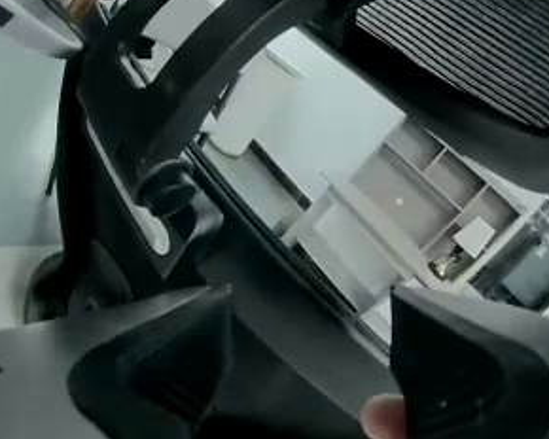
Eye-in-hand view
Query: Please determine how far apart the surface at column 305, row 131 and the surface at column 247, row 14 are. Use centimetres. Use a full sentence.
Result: The direct distance between the surface at column 305, row 131 and the surface at column 247, row 14 works out to 194.9 centimetres.
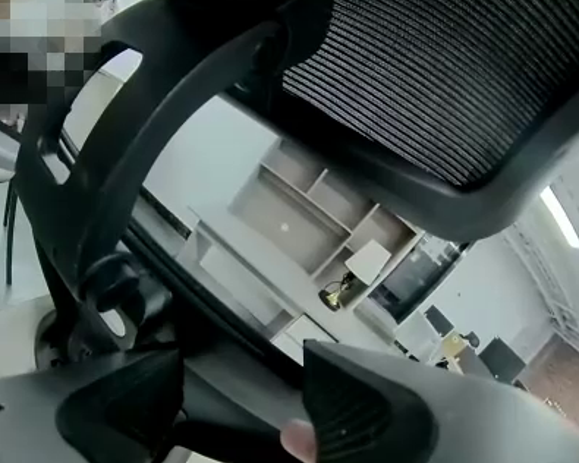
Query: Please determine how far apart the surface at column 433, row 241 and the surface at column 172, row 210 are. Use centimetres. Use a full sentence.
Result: The direct distance between the surface at column 433, row 241 and the surface at column 172, row 210 works out to 412.1 centimetres.
